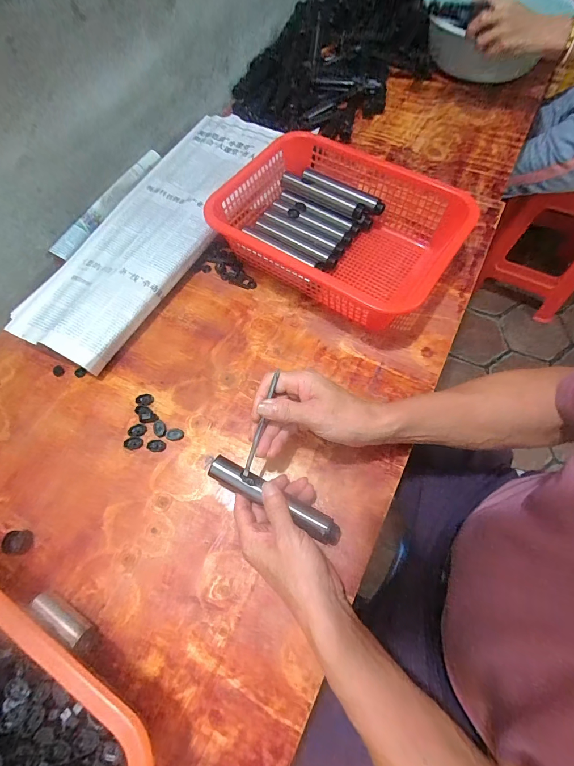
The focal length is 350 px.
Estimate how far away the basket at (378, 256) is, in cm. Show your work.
Opposite edges: (244, 165), (441, 277)
Physical span ~ 34.9 cm
Span in the image = sqrt((441 - 244)**2 + (277 - 165)**2) = 227 px
Depth = focal length * physical span / span in the image = 350 * 34.9 / 227 = 53.8 cm
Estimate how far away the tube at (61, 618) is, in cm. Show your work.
Opposite edges: (33, 598), (87, 647)
Physical span ~ 7.5 cm
Span in the image = sqrt((87 - 33)**2 + (647 - 598)**2) = 73 px
Depth = focal length * physical span / span in the image = 350 * 7.5 / 73 = 36.0 cm
